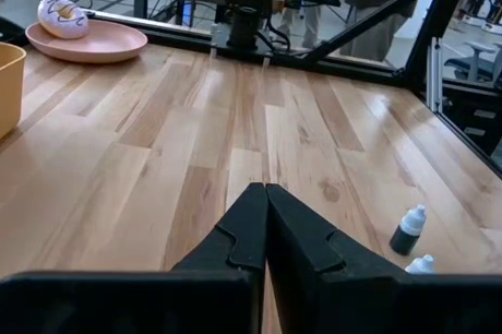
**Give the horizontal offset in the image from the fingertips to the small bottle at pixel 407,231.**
Right 13.6 cm.

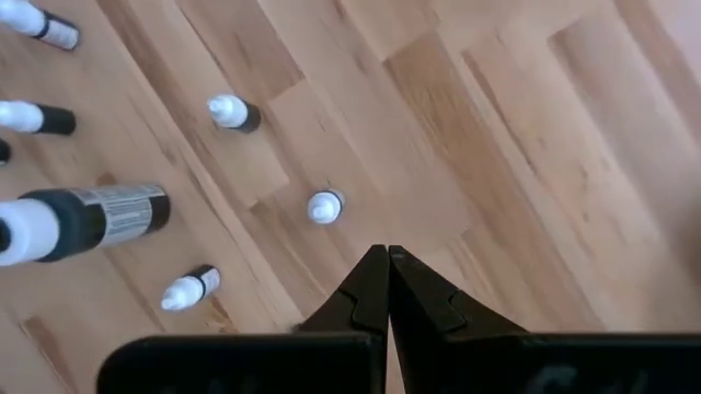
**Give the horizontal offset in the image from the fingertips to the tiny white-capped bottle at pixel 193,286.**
Left 10.7 cm.

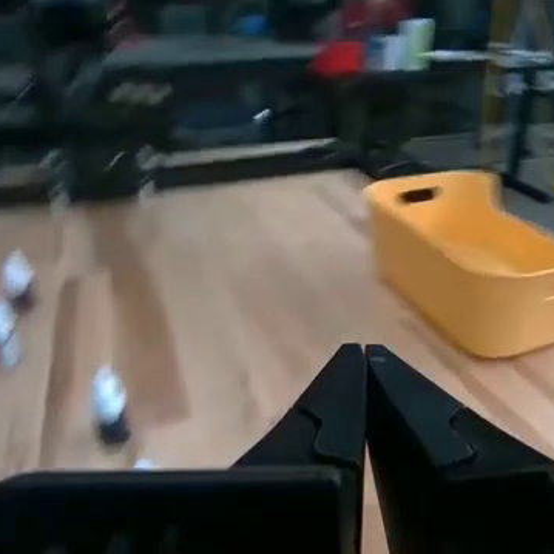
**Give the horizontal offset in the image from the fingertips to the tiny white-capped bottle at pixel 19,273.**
Left 26.0 cm.

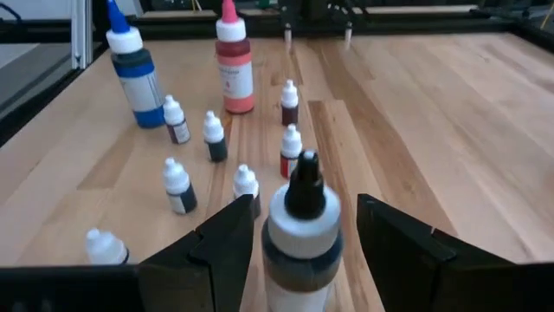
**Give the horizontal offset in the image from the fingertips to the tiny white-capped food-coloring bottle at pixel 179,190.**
Left 8.4 cm.

